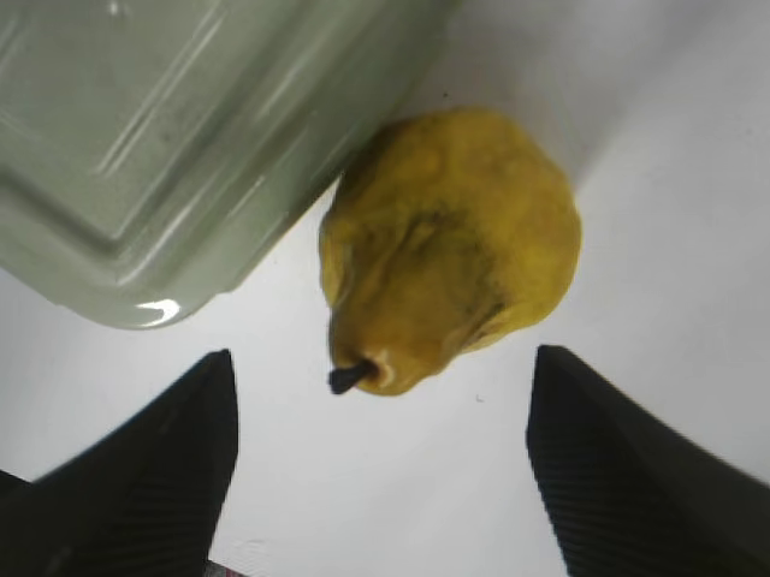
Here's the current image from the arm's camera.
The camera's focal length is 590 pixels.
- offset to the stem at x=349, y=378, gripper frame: left 0.007 m / up 0.000 m / forward 0.004 m
